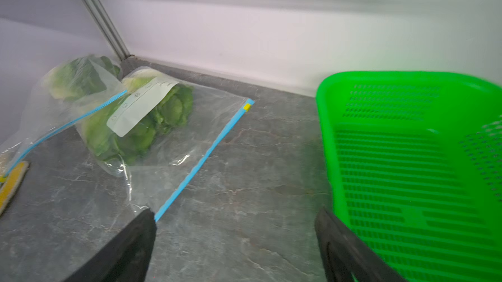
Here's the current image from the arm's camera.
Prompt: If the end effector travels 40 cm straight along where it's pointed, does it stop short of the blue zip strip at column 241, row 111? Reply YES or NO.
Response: NO

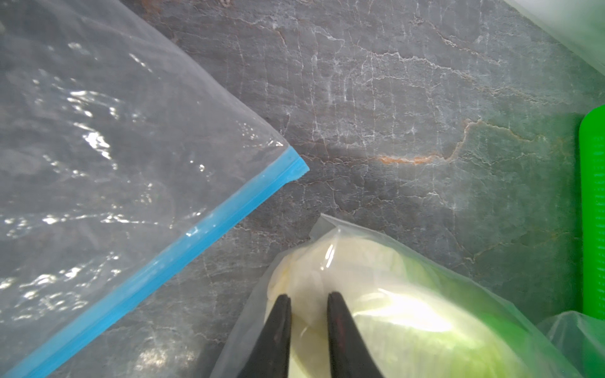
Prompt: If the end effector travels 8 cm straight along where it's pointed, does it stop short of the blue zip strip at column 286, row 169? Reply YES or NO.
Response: NO

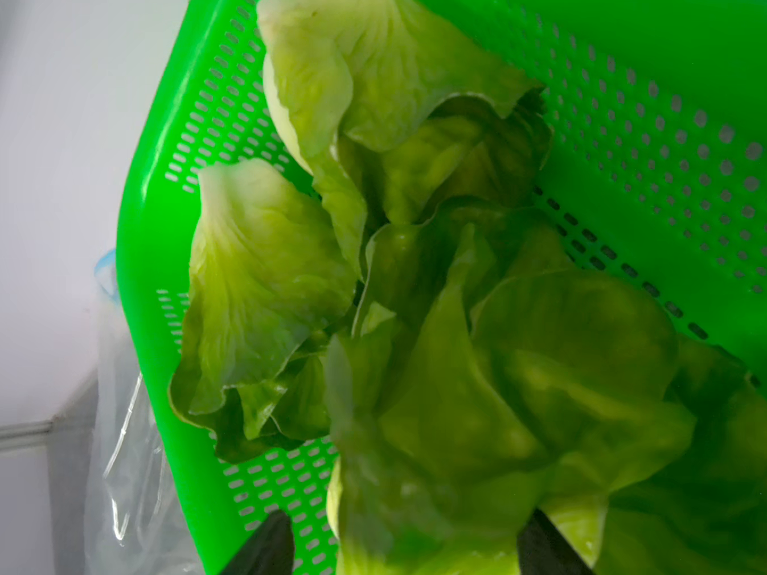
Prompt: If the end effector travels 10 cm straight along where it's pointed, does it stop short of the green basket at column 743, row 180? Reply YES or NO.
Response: NO

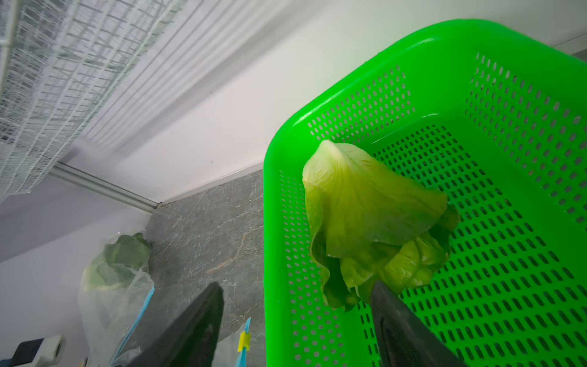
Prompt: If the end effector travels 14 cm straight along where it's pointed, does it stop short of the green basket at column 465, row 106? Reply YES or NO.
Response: YES

